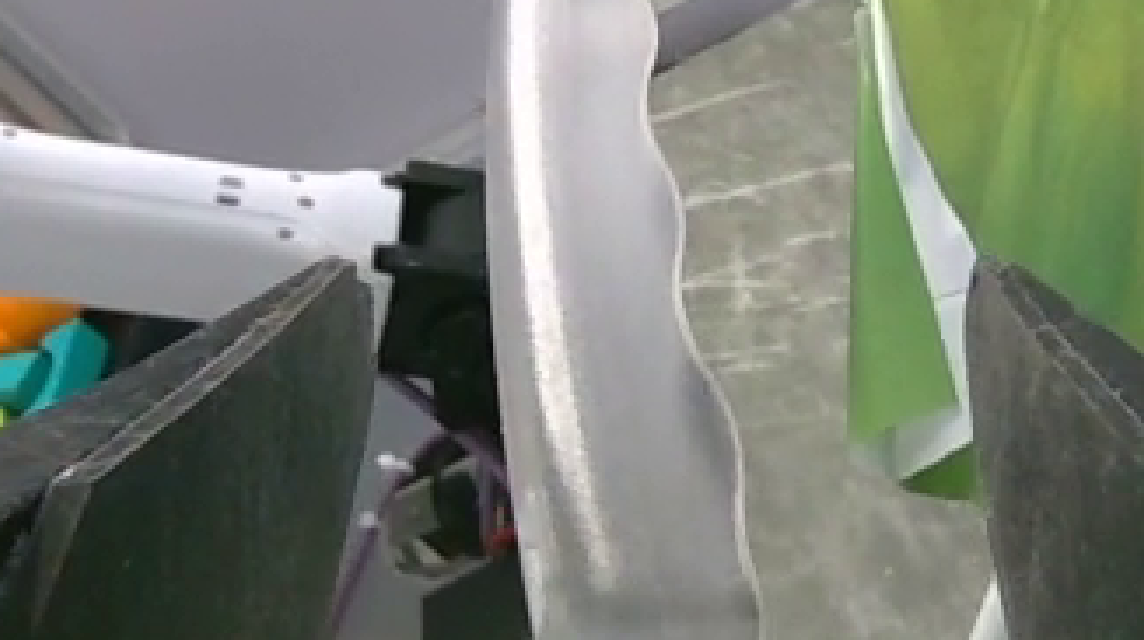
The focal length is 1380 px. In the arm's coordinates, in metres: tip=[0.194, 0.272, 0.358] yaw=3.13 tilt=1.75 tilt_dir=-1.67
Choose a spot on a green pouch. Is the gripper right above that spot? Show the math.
Green pouch: at (1075, 197)
Where the gripper would land: (676, 306)
Error right in the picture ~ 0.034 m
Error up in the picture ~ 0.087 m
Picture right, in the arm's axes = (cos(yaw), sin(yaw)) = (cos(3.13), sin(3.13)) = (-1.000, 0.012)
Picture up, in the arm's axes = (-sin(yaw), cos(yaw)) = (-0.012, -1.000)
Move = error right * picture right + error up * picture up = 0.034 * (-1.000, 0.012) + 0.087 * (-0.012, -1.000) = (-0.035, -0.087) m
New position = tip + move = (0.194, 0.272) + (-0.035, -0.087) = (0.159, 0.185) m
Length of the move = sqrt((-0.035)**2 + (-0.087)**2) = 0.094 m
Lined up (within 0.02 m)? 0.094 >= 0.02, so no
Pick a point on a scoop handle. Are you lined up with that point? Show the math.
Scoop handle: at (603, 337)
Where the gripper would land: (676, 306)
Error right in the picture ~ -0.008 m
Error up in the picture ~ -0.003 m
Picture right, in the arm's axes = (cos(yaw), sin(yaw)) = (cos(3.13), sin(3.13)) = (-1.000, 0.012)
Picture up, in the arm's axes = (-sin(yaw), cos(yaw)) = (-0.012, -1.000)
Move = error right * picture right + error up * picture up = -0.008 * (-1.000, 0.012) + (-0.003) * (-0.012, -1.000) = (0.008, 0.003) m
New position = tip + move = (0.194, 0.272) + (0.008, 0.003) = (0.202, 0.275) m
Length of the move = sqrt(0.008**2 + 0.003**2) = 0.009 m
Lined up (within 0.02 m)? 0.009 < 0.02, so yes
